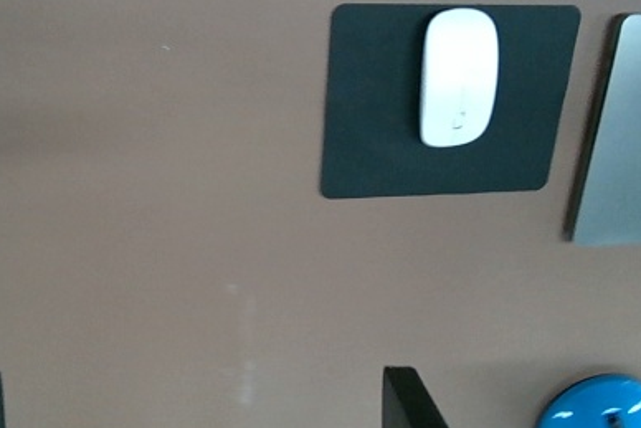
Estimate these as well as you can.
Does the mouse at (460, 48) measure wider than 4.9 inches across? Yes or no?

No.

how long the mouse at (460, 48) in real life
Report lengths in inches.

4.2

